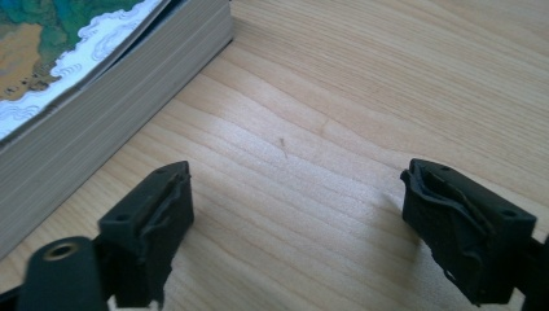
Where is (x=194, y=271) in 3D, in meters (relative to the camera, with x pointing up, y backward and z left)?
(-0.039, -0.094, 0.026)

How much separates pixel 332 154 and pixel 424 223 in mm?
45

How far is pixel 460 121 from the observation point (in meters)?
0.124

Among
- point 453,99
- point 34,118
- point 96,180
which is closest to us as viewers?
point 34,118

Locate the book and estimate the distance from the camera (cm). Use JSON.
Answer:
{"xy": [97, 97], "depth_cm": 9.5}

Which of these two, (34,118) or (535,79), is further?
(535,79)

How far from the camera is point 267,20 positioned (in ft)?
0.514

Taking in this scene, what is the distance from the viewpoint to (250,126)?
4.80 inches

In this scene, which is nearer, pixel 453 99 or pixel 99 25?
pixel 99 25

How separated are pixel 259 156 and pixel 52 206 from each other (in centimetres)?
7.8

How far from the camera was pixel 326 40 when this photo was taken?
0.149 metres

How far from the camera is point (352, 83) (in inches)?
5.28

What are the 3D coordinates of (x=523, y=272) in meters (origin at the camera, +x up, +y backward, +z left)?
(-0.025, -0.060, -0.054)

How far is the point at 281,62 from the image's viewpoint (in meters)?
0.140

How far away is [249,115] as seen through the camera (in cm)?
12.5

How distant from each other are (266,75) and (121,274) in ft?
0.340

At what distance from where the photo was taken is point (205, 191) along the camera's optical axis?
0.107 meters

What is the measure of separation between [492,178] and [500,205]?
61 mm
